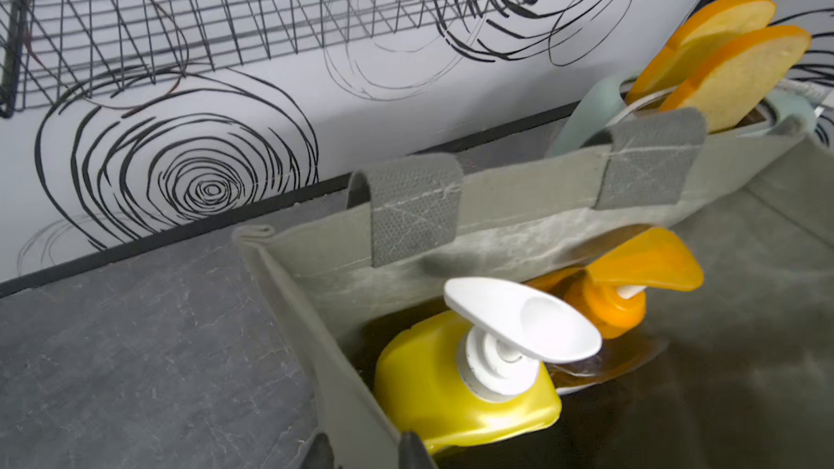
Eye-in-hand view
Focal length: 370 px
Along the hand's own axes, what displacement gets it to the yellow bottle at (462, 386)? Right by 4.8 centimetres / down by 5.7 centimetres / forward by 7.0 centimetres
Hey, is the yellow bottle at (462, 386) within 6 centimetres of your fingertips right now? Nope
